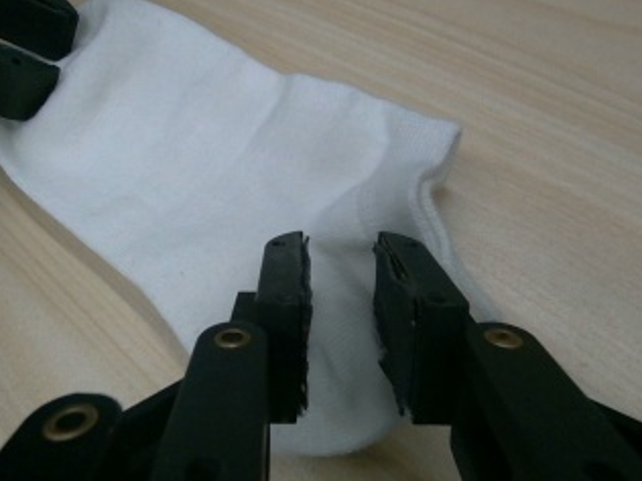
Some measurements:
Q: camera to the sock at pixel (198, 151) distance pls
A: 13 centimetres
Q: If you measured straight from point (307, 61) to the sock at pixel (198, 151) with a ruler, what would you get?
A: 6 centimetres
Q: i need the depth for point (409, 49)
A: 15 centimetres
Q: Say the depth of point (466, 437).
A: 7 centimetres
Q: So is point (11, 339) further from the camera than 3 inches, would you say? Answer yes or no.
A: Yes
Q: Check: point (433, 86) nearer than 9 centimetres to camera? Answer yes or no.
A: No
